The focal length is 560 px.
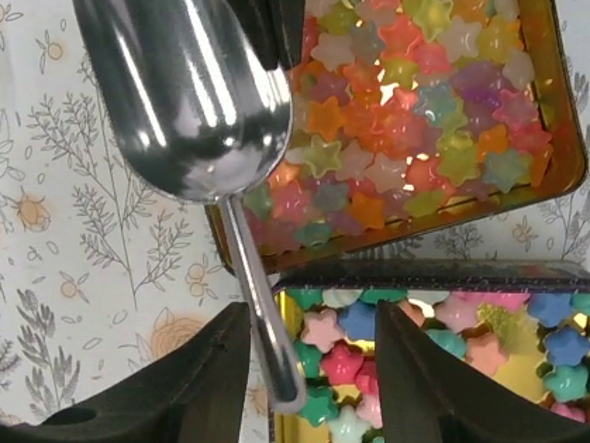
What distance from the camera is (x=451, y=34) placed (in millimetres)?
268

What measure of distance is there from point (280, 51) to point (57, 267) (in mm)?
219

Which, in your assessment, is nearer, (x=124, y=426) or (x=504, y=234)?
(x=124, y=426)

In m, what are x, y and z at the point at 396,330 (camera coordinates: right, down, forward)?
(0.022, 0.023, 0.116)

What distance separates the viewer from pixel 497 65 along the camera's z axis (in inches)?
10.56

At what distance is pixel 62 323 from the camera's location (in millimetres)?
328

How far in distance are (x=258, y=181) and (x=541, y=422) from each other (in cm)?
12.2

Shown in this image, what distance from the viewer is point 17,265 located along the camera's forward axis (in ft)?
1.067

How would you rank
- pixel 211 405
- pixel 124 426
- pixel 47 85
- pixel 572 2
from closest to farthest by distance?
pixel 124 426 → pixel 211 405 → pixel 572 2 → pixel 47 85

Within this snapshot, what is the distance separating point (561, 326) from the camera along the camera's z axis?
0.940ft

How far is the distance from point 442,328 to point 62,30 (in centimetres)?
25.8

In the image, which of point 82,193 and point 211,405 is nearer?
point 211,405

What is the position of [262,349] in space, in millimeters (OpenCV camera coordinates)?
(-9, 35, 151)

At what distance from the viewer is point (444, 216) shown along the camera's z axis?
27.5 cm

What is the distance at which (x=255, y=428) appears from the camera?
1.070 ft

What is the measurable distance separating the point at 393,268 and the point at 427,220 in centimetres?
2.9

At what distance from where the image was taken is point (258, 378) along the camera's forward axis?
12.66 inches

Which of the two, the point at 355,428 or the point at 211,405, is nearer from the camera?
the point at 211,405

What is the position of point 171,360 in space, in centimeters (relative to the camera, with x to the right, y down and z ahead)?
(-2.2, 2.5, 10.0)

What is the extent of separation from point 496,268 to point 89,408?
0.237 meters

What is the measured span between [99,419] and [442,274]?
0.212 m

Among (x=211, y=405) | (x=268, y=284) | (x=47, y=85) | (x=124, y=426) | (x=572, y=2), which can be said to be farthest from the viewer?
(x=47, y=85)

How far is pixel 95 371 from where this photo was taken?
0.331 m
